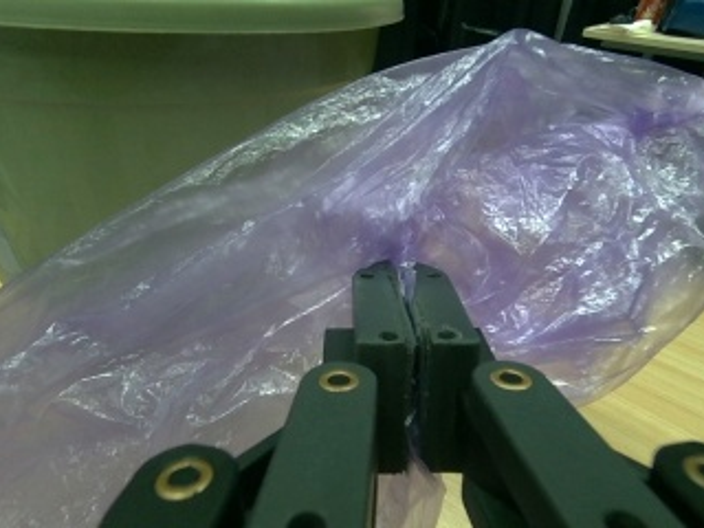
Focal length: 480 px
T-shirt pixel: no T-shirt visible
